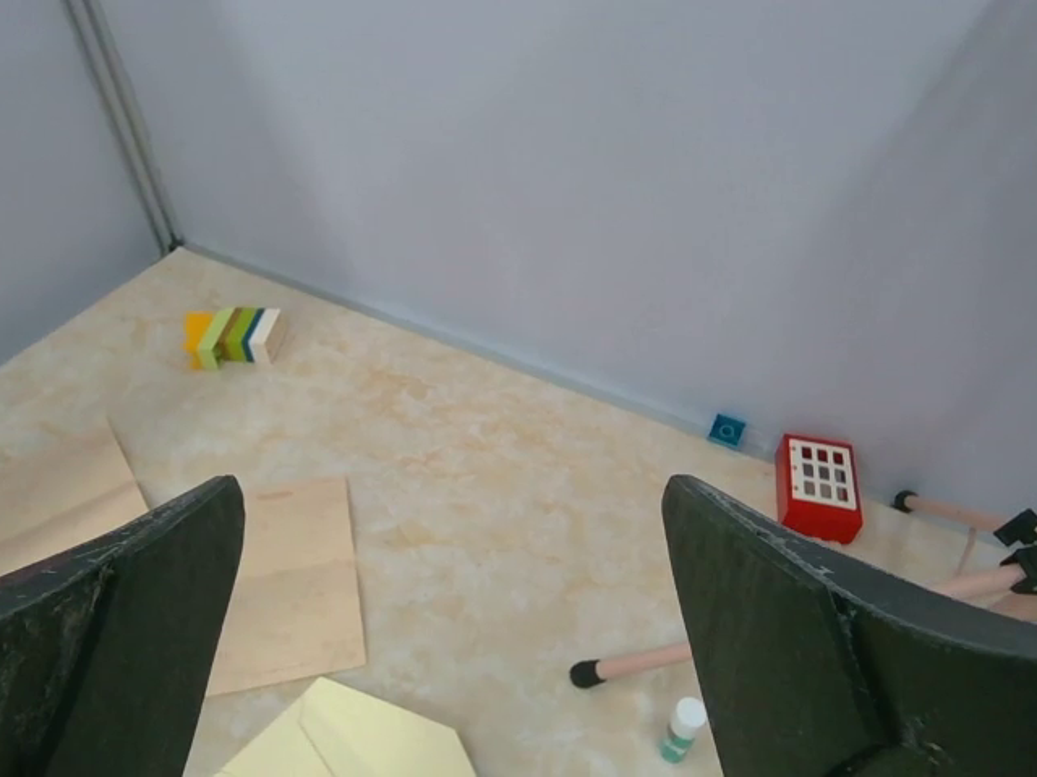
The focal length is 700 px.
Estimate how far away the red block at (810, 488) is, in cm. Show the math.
Real span: about 7.1 cm
Endpoints: (778, 488), (857, 488)
Span in the image = 857 - 778 = 79 px
Distance = focal length * real span / span in the image = 700 * 7.1 / 79 = 62.9 cm
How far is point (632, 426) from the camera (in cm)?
74.4
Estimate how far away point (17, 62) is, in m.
0.79
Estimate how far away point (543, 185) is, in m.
0.69
